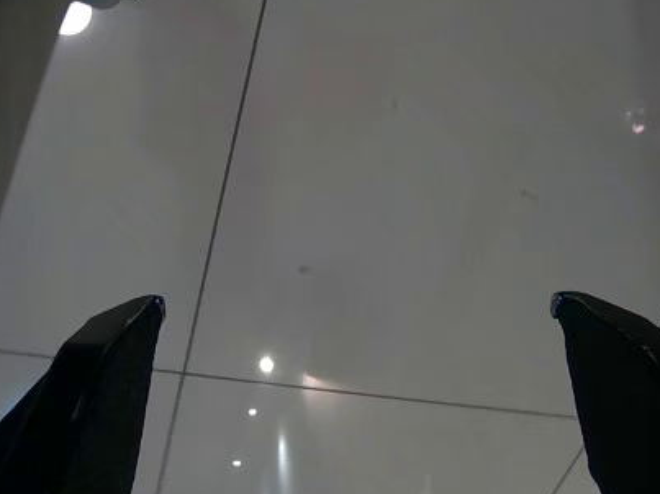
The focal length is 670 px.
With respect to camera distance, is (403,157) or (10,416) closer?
(10,416)

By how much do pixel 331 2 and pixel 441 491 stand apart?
719mm

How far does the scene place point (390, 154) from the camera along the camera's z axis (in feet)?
2.27

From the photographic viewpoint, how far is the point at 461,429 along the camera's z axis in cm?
93.3

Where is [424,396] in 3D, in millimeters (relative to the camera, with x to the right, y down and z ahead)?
(128, 201, 902)

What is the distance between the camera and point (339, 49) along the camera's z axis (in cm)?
62.4

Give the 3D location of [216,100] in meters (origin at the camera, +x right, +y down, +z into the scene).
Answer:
(-0.108, -0.142, 0.630)

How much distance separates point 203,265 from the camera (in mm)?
731

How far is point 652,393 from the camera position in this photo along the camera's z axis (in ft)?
0.28

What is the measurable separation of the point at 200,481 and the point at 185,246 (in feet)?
1.22

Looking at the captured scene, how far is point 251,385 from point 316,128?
1.153 ft

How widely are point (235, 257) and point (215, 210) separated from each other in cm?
6.5

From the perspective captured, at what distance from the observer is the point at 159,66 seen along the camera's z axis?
0.60 metres

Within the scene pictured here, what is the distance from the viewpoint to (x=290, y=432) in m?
0.89

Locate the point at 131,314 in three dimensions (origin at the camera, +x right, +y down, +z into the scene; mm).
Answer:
(-30, 10, 99)

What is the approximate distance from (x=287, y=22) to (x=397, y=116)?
0.15m

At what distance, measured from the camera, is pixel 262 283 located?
0.76 meters

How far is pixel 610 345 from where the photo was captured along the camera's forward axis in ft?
0.32

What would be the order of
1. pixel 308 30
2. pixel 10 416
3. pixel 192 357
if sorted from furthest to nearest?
pixel 192 357
pixel 308 30
pixel 10 416

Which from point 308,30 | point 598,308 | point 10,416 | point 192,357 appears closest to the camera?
point 10,416

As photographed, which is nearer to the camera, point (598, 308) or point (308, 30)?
point (598, 308)

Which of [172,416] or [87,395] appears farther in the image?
[172,416]

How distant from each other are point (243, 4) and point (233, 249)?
0.26 meters
